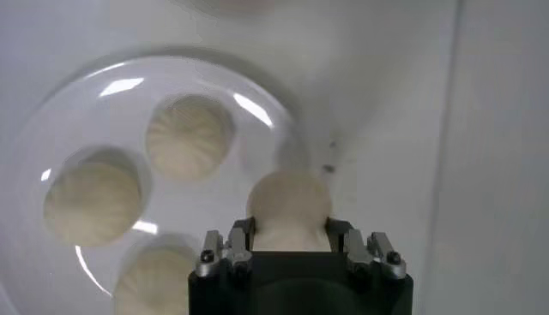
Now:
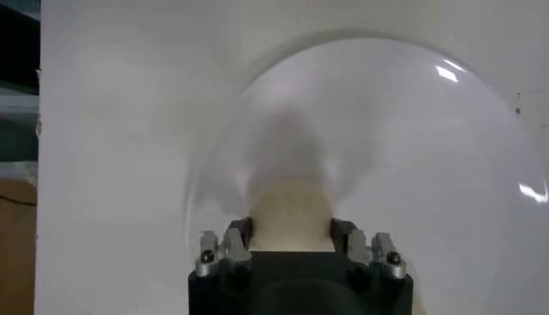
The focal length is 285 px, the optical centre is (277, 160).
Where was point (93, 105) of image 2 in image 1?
out of view
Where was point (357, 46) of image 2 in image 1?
[178, 68]
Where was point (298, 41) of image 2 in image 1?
[145, 51]
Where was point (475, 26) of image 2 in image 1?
[300, 73]
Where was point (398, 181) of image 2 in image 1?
[201, 182]
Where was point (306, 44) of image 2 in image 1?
[151, 55]
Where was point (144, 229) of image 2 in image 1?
out of view
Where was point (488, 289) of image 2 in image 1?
hidden
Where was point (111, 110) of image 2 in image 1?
out of view
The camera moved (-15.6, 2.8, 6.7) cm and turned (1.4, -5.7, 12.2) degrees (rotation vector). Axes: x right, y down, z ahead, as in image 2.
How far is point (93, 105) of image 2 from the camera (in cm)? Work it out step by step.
Same point in image 1: out of view, so can't triangulate
Estimated depth ≈ 24.2 cm
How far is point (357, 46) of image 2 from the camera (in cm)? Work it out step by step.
Same point in image 1: (178, 68)
Lens distortion: small
Without the rotation = (178, 68) rotated by (-1.4, 5.7, -12.2) degrees = (194, 97)
Shift in x = 194 - 357 = -163 px
Pixels from centre = 194 - 277 = -83 px
Depth = (focal length × move right - pixels from centre × move ahead) / shift = (285 × (-15.6) - (-83) × 6.7) / (-163) = (-4446 - (-556.1)) / (-163) = -3889.9 / (-163) = 23.9 cm
